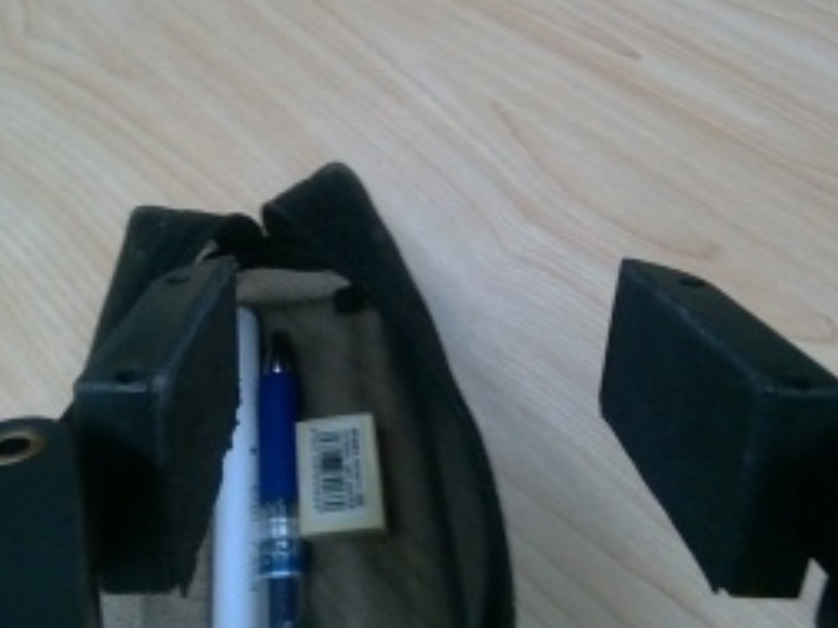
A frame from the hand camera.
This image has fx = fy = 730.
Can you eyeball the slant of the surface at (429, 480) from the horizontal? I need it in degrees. 2
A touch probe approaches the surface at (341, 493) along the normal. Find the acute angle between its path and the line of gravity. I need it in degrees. 1
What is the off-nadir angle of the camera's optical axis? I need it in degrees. 29
